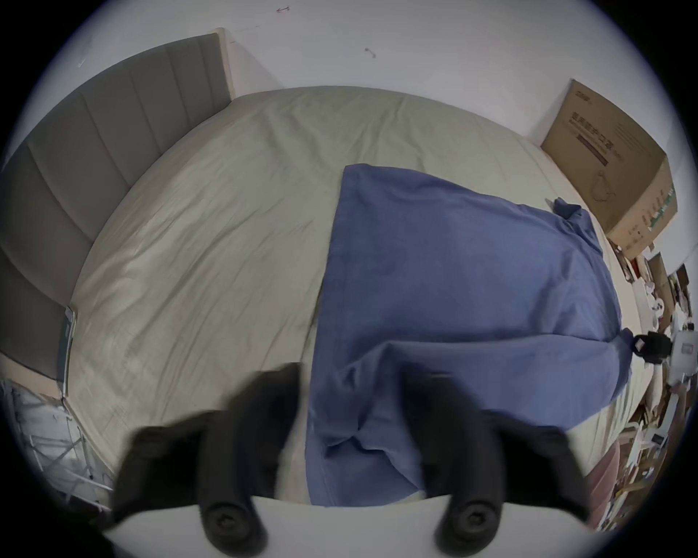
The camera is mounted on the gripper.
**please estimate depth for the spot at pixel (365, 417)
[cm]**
~13.2 cm

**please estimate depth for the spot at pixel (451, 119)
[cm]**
~45.6 cm

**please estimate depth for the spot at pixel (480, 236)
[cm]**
~22.2 cm

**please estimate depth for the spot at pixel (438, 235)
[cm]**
~21.7 cm

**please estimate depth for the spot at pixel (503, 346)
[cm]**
~15.9 cm

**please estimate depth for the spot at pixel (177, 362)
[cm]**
~13.9 cm

